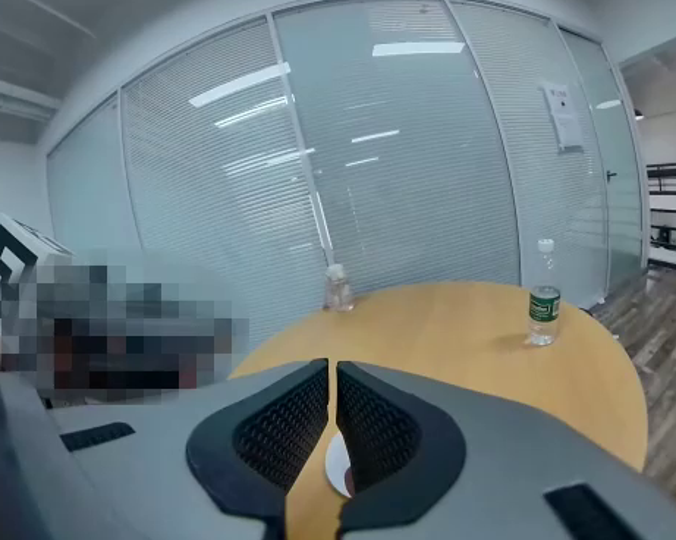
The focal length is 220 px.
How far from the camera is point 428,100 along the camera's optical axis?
866mm

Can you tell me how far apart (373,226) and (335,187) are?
0.838 feet

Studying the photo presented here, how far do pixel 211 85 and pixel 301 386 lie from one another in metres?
1.382

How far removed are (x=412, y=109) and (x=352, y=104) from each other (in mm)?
294

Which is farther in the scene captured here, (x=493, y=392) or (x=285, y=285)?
(x=285, y=285)

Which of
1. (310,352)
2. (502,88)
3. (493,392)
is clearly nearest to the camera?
(493,392)

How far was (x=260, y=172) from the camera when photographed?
0.940m

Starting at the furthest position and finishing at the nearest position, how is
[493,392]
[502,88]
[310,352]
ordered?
[502,88] > [310,352] > [493,392]

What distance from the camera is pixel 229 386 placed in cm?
7.6

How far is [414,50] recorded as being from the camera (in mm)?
796

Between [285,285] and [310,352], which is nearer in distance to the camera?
[310,352]

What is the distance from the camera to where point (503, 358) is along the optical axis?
0.390m

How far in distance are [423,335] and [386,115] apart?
95.4 cm

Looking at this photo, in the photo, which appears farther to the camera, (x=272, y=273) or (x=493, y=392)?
(x=272, y=273)

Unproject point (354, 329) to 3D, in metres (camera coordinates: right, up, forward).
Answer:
(0.052, -0.191, 0.706)

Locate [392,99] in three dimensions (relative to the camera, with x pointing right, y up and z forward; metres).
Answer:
(0.265, 0.809, 0.866)

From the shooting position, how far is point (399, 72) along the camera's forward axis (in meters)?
0.830

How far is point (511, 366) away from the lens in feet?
1.192

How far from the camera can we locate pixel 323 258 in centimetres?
104.2

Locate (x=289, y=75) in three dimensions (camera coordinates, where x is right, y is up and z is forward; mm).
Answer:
(-233, 934, 827)

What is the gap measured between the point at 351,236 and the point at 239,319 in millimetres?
716

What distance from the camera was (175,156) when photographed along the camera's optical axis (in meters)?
0.900

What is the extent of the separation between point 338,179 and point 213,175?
61.3cm
